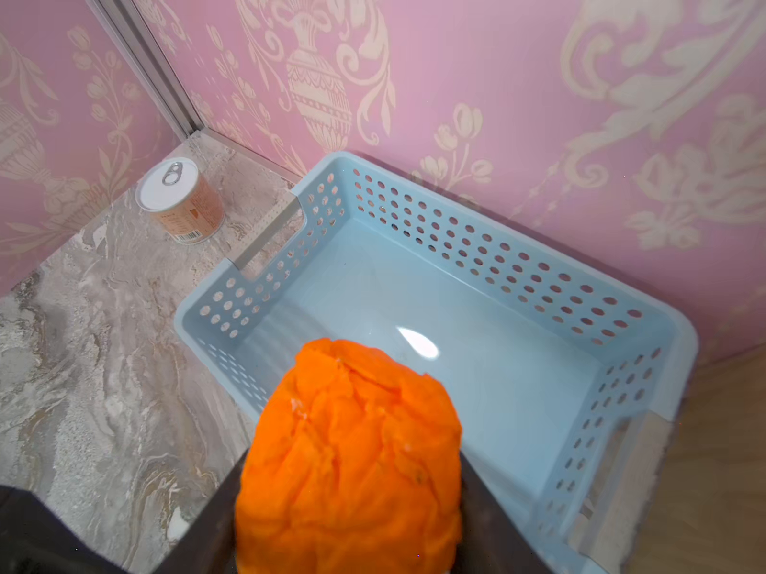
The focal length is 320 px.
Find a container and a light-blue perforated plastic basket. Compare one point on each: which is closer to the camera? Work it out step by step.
Container: at (174, 194), depth ≈ 36.7 cm
Light-blue perforated plastic basket: at (557, 355), depth ≈ 27.8 cm
Compare the depths: 27.8 < 36.7
Answer: light-blue perforated plastic basket
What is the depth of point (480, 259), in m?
0.290
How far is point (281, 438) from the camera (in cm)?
7.3
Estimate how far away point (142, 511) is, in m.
0.273
